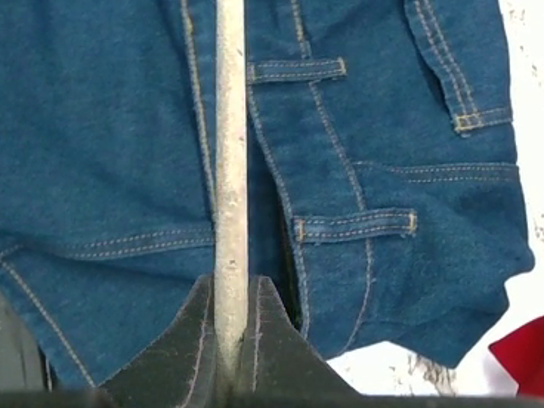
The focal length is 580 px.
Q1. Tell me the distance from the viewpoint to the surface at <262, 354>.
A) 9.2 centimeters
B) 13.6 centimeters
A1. A

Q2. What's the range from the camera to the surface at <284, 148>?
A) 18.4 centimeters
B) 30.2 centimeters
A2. B

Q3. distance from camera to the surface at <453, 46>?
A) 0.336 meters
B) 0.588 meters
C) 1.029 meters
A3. A

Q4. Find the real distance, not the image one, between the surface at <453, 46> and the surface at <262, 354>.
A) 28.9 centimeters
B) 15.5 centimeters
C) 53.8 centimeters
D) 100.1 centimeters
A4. A

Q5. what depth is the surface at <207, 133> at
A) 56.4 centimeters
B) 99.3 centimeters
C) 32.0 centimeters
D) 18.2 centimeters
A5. C

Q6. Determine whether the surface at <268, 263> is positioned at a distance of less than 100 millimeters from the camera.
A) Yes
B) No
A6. B

